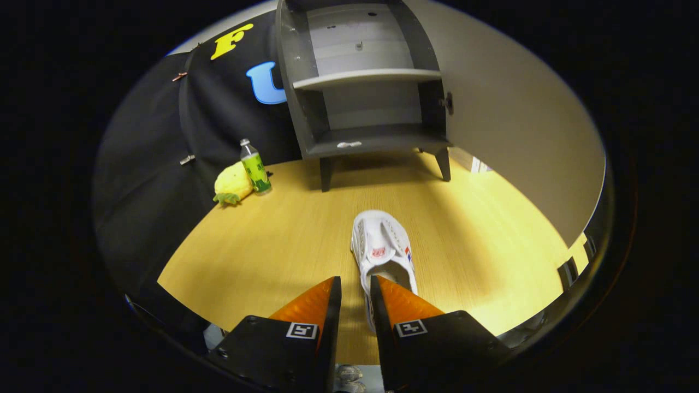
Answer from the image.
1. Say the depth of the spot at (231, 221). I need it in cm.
Around 42.1 cm.
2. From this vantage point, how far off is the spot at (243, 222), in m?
Around 0.406 m.
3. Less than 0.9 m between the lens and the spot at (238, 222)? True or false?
True.
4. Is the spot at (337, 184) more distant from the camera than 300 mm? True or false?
True.
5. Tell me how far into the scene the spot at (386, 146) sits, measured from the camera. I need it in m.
Around 0.381 m.
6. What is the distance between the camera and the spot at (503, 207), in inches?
Around 12.4 in.
